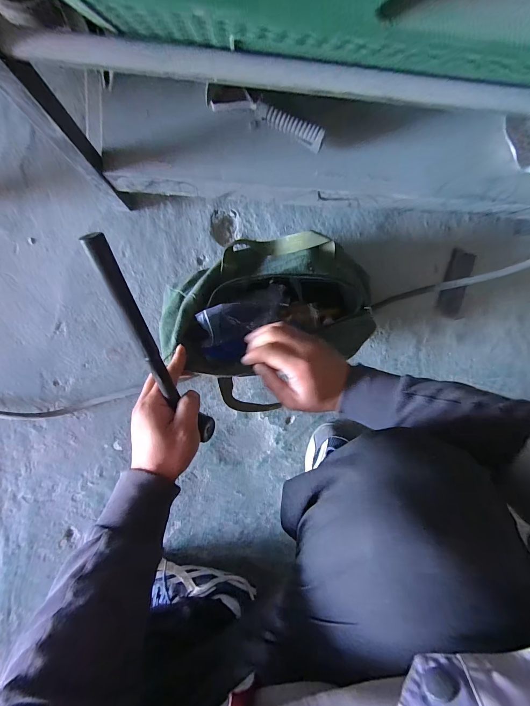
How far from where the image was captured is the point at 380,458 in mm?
213

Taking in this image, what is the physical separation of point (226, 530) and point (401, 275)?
1.952 feet

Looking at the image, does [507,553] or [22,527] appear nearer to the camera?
[507,553]

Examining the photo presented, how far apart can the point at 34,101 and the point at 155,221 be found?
0.844ft

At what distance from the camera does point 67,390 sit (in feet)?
1.740

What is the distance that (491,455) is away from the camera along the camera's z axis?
263 millimetres

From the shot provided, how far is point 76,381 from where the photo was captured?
0.532 m

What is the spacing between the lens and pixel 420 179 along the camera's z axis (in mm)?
445

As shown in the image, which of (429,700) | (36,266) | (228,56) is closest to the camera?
(429,700)

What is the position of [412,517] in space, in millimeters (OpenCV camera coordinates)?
(89, 99, 180)

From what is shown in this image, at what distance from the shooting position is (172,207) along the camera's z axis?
521mm

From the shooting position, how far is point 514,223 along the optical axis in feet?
1.929

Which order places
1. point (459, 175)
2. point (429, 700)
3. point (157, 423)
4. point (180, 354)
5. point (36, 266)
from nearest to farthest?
point (429, 700) → point (157, 423) → point (180, 354) → point (459, 175) → point (36, 266)

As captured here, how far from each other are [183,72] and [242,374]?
12.68 inches

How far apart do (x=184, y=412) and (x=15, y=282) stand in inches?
16.89

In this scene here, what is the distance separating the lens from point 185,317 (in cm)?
40.2

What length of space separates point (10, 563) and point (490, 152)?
3.456ft

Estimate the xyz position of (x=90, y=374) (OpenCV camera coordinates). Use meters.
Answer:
(-0.312, 0.039, 0.534)

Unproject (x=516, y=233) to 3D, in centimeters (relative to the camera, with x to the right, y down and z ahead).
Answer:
(49.8, -23.7, 59.2)

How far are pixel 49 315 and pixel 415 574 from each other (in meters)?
0.607

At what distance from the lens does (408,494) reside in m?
0.188

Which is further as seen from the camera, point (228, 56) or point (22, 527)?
point (22, 527)

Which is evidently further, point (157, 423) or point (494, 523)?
point (157, 423)
